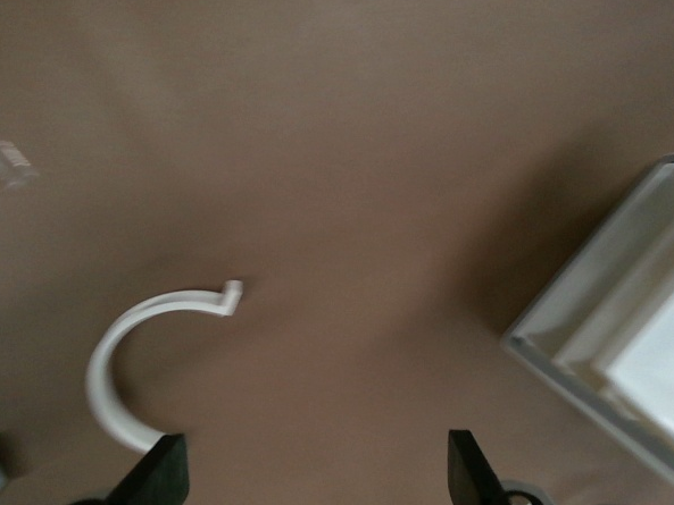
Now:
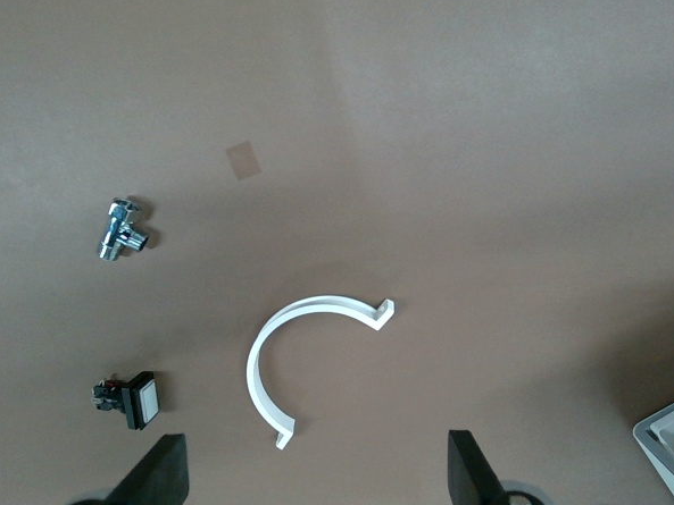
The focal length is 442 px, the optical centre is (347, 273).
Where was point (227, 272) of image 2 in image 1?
[34, 300]
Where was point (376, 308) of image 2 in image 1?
[220, 292]
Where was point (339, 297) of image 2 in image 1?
[176, 293]
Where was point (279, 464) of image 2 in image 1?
hidden
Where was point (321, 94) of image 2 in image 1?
[75, 70]
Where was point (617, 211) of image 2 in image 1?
[432, 135]
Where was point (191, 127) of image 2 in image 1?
out of view
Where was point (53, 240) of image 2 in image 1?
out of view
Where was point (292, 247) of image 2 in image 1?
[103, 252]
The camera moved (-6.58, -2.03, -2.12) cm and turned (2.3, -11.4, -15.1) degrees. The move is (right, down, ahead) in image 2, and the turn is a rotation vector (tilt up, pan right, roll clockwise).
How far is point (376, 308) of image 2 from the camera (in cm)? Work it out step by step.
Same point in image 1: (220, 292)
Lens distortion: small
Without the rotation = (220, 292) rotated by (-2.3, 11.4, 15.1) degrees = (307, 287)
Shift in x = 307 − 376 = -69 px
Pixels from centre = 307 − 347 = -40 px
Depth = (focal length × move right − pixels from centre × move ahead) / shift = (442 × (-6.58) − (-40) × (-2.12)) / (-69) = (-2908.36 − 84.8) / (-69) = -2993.16 / (-69) = 43.4 cm
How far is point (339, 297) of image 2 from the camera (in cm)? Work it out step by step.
Same point in image 1: (176, 293)
Lens distortion: small
Without the rotation = (176, 293) rotated by (-2.3, 11.4, 15.1) degrees = (268, 277)
Shift in x = 268 − 339 = -71 px
Pixels from centre = 268 − 347 = -79 px
Depth = (focal length × move right − pixels from centre × move ahead) / shift = (442 × (-6.58) − (-79) × (-2.12)) / (-71) = (-2908.36 − 167.48) / (-71) = -3075.84 / (-71) = 43.3 cm
